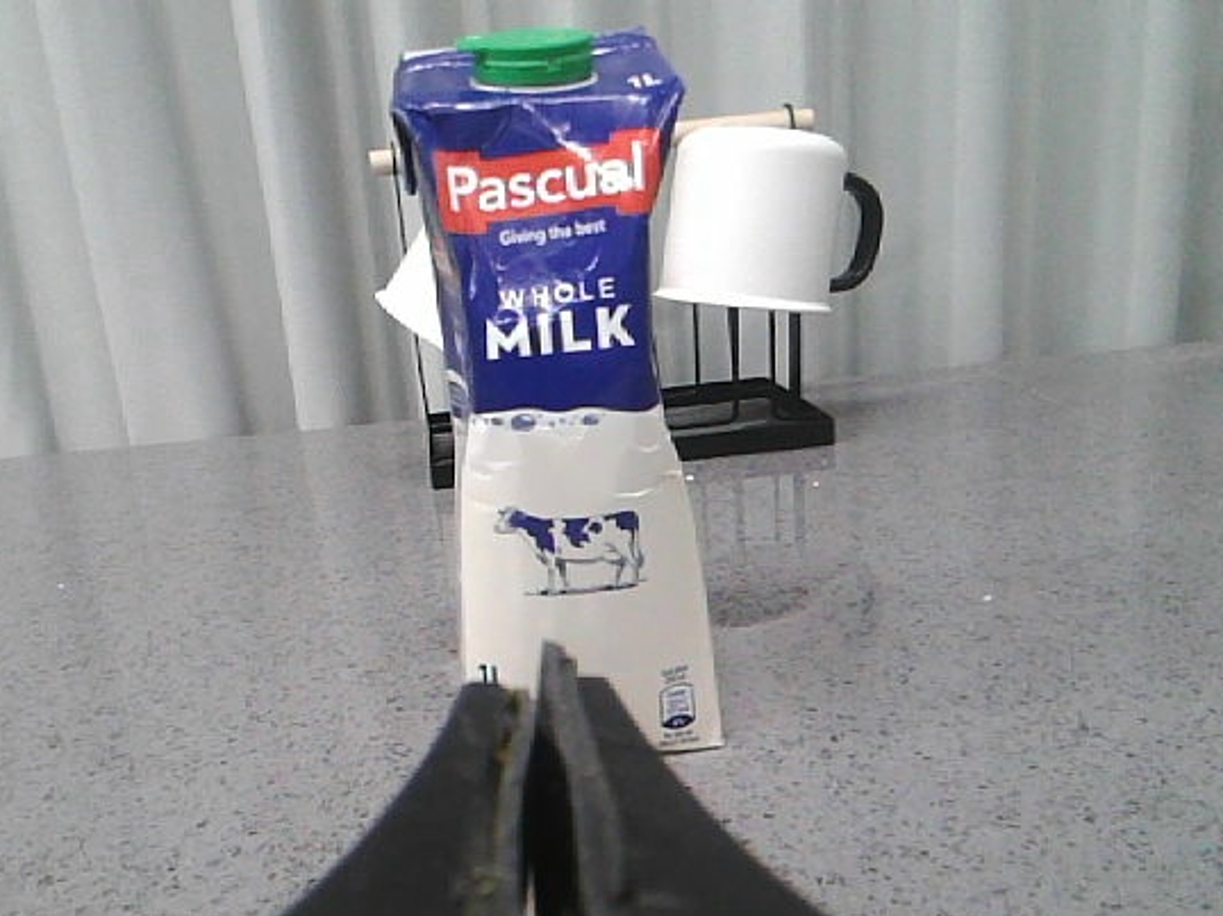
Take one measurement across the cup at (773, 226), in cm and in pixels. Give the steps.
True size ≈ 8.4 cm
Endpoints: (764, 308), (784, 129)
Size in pixels = √((784 − 764)² + (308 − 129)²) = 180 px
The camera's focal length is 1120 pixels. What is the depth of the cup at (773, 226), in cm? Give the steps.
Depth = focal length × true size ÷ size in pixels = 1120 × 8.4 ÷ 180 = 52.3 cm
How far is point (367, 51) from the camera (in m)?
0.694
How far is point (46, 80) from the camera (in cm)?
67.9
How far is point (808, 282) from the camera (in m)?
0.562
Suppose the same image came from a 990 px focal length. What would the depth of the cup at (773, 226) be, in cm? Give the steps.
Depth = focal length × true size ÷ size in pixels = 990 × 8.4 ÷ 180 = 46.2 cm
